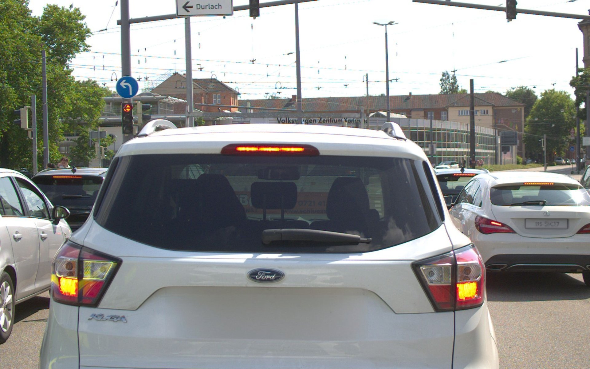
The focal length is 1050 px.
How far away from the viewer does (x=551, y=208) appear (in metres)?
12.3

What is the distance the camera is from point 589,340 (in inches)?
367

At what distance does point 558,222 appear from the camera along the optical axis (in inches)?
489

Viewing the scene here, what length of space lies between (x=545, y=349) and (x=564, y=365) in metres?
0.61

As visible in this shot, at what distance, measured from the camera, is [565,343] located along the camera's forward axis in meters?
9.15

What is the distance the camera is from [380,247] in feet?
11.8

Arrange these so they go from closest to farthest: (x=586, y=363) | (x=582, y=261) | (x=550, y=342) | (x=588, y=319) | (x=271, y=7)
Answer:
(x=586, y=363)
(x=550, y=342)
(x=588, y=319)
(x=582, y=261)
(x=271, y=7)

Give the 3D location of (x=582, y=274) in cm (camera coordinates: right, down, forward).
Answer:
(354, 114, 1287)

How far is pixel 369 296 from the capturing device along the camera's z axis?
142 inches

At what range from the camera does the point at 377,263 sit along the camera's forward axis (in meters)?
3.61

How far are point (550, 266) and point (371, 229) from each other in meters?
9.19

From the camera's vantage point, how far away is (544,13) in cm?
2830

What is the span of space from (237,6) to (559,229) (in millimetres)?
16922

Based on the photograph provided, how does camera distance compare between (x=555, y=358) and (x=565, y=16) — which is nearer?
(x=555, y=358)

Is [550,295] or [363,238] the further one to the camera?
[550,295]

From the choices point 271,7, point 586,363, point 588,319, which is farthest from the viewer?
point 271,7

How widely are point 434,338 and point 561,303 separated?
8.42 meters

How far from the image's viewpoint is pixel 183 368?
3.60m

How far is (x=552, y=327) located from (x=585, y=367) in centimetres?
185

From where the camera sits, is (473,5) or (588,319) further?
(473,5)

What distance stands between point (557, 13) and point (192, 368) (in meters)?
26.3

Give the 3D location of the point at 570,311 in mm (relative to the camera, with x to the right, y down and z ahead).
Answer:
(2942, 1374, 11169)

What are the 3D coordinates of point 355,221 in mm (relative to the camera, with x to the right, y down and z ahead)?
(213, 137, 3565)
